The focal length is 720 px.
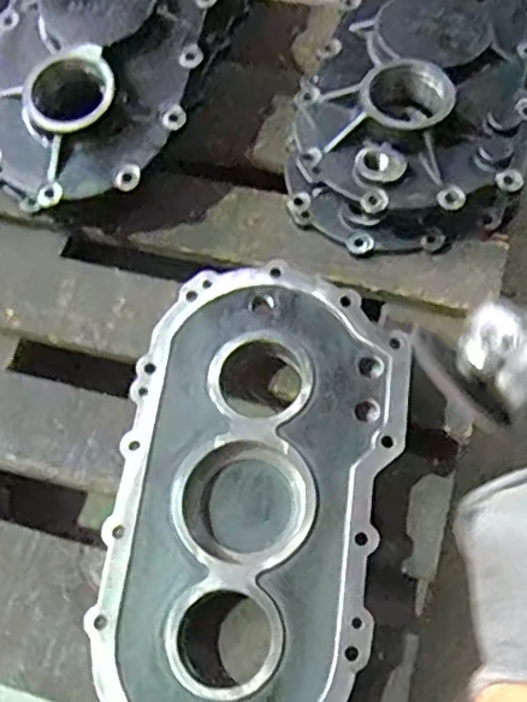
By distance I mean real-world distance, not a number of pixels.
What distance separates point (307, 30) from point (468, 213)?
1.008 ft

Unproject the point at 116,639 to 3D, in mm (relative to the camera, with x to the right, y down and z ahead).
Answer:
(-112, 220, 544)

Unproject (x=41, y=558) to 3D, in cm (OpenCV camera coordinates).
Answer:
(-18.7, 17.6, 61.0)

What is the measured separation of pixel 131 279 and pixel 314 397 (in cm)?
23.3

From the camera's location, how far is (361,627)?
52.9 centimetres

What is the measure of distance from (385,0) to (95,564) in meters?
0.619

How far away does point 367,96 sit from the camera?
2.170 feet

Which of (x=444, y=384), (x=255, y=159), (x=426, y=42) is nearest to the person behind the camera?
(x=444, y=384)

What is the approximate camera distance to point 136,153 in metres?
0.691

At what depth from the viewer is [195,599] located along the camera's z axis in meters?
0.555

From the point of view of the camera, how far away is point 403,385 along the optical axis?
601 millimetres

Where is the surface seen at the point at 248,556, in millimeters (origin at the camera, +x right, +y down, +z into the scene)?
(-12, 166, 572)

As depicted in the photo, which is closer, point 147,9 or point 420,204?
point 420,204

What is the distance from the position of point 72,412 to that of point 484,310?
388 millimetres

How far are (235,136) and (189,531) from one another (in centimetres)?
42.3

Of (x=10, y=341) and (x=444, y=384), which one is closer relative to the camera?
(x=444, y=384)

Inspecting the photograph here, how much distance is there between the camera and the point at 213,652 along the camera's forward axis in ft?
1.852

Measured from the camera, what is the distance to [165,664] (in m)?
0.532

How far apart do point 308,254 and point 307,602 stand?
33.5 centimetres

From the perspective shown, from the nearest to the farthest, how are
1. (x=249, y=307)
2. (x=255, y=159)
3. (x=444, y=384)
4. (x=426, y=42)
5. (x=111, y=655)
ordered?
(x=444, y=384)
(x=111, y=655)
(x=249, y=307)
(x=426, y=42)
(x=255, y=159)

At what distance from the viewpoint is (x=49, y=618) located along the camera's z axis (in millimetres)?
592

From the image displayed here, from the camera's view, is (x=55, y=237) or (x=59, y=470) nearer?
(x=59, y=470)

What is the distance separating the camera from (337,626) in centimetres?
53.0
